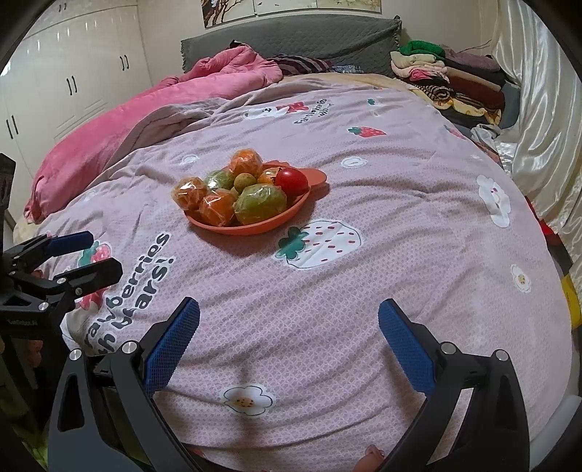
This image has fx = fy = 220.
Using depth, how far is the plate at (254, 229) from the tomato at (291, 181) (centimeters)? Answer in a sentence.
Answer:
The actual distance between the plate at (254, 229) and the tomato at (291, 181) is close to 6 cm.
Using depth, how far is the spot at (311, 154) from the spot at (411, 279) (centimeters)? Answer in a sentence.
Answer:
The actual distance between the spot at (311, 154) and the spot at (411, 279) is close to 22 cm.
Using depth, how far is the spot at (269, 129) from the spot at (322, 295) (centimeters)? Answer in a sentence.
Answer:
The actual distance between the spot at (269, 129) and the spot at (322, 295) is close to 36 cm.
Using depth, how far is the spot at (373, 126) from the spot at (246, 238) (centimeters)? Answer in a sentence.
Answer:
The actual distance between the spot at (373, 126) and the spot at (246, 238) is close to 35 cm.
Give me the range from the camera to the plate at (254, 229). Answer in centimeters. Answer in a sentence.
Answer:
From the lens, the plate at (254, 229) is about 20 cm away.
